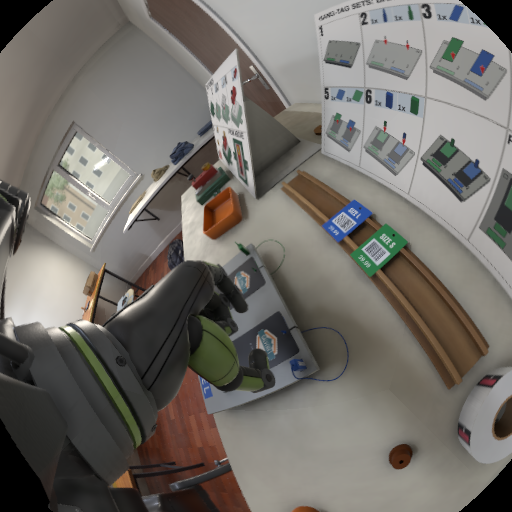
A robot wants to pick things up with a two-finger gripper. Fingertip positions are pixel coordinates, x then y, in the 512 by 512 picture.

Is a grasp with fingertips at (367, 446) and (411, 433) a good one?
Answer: No

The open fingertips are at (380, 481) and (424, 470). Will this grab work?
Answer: No

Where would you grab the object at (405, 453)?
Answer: [[378, 460], [422, 445]]

